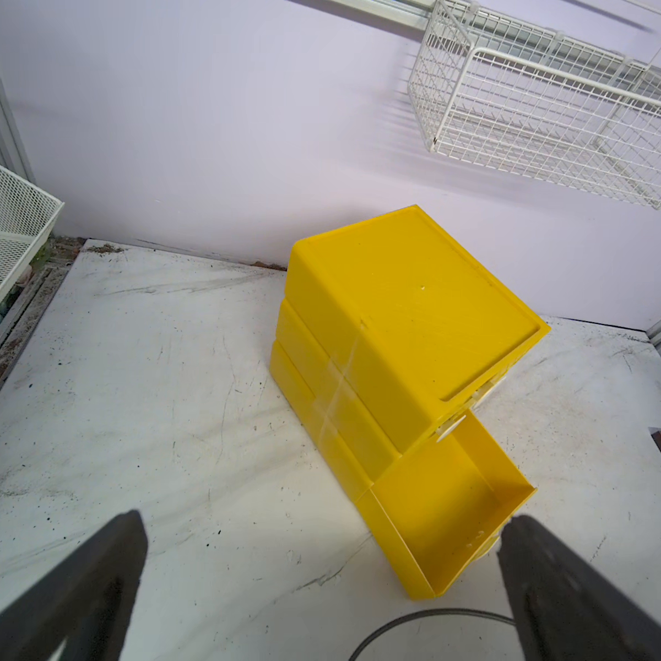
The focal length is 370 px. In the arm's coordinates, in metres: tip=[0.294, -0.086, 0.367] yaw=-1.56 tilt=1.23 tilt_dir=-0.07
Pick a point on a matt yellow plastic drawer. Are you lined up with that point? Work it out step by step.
Matt yellow plastic drawer: pixel (419, 326)
Where the gripper would land, going straight down: (239, 654)
Gap right in the image ≈ 0.113 m
Gap up in the image ≈ 0.202 m
Image right, in the arm's axes = (cos(yaw), sin(yaw)) = (cos(-1.56), sin(-1.56)) = (0.011, -1.000)
Image up, in the arm's axes = (-sin(yaw), cos(yaw)) = (1.000, 0.011)
Move = gap right × image right + gap up × image up = 0.113 × (0.011, -1.000) + 0.202 × (1.000, 0.011) = (0.203, -0.111) m
New position = tip + move = (0.294, -0.086) + (0.203, -0.111) = (0.497, -0.197) m
Distance to move = √(0.203² + (-0.111)²) = 0.231 m
Lined up (within 0.02 m)? 0.231 ≥ 0.02, so no
